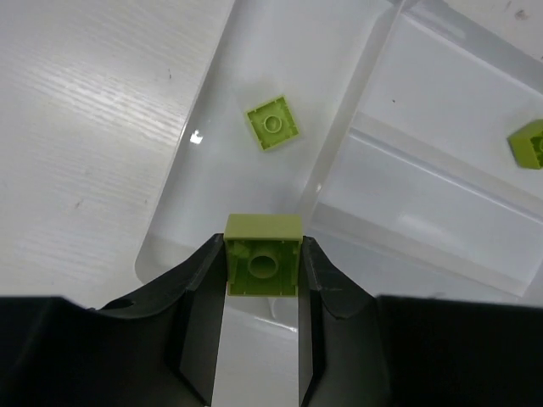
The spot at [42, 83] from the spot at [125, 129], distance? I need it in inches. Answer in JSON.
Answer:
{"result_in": 2.4}
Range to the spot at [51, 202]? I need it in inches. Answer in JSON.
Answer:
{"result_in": 9.9}
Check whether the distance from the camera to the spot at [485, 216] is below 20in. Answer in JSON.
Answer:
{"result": true}
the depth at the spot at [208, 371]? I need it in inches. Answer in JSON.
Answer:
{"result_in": 4.3}
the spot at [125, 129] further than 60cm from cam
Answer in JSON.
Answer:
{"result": false}
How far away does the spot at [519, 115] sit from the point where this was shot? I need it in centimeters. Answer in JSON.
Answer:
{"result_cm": 29.4}
